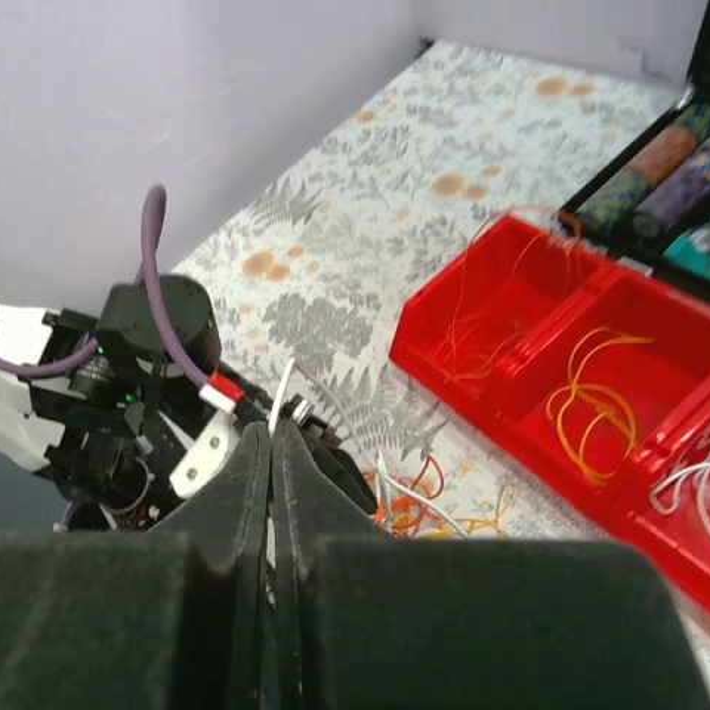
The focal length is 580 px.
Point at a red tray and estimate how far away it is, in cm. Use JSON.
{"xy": [522, 299], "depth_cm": 59.7}
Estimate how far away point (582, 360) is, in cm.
52.7
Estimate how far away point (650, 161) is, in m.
0.578
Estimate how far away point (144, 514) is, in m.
0.636
